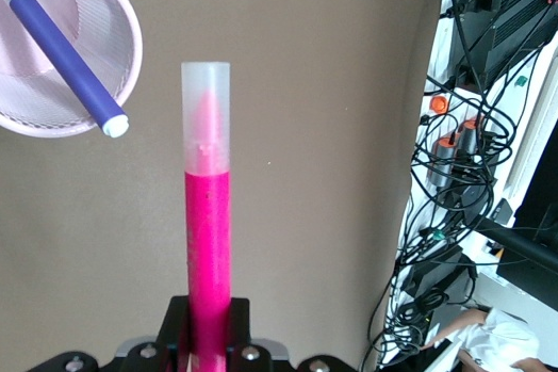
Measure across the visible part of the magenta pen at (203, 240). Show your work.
True size ≈ 1.5 cm
Edge pixels: (187, 241), (230, 240)
Apparent size = √((230 - 187)² + (241 - 240)²) = 43 px
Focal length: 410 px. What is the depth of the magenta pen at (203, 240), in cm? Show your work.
Depth = focal length · true size / apparent size = 410 · 1.5 / 43 = 14.3 cm
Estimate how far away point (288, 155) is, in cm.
50.1
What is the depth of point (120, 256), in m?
0.41
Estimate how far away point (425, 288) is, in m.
1.01
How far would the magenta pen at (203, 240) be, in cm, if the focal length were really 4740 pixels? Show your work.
Depth = focal length · true size / apparent size = 4740 · 1.5 / 43 = 165.3 cm
